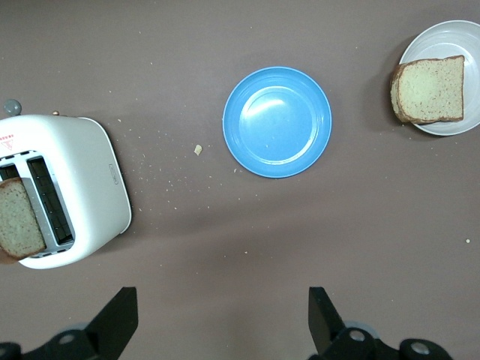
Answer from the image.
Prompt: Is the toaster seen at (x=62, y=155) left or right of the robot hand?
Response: left

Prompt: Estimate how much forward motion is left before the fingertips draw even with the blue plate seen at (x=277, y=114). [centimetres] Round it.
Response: 39 cm

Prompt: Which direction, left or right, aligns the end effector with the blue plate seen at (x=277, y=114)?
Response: right

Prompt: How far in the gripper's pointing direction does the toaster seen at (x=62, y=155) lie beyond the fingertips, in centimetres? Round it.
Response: 24 cm

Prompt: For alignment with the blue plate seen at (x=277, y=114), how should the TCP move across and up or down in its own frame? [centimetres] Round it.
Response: 8 cm right, then 16 cm up

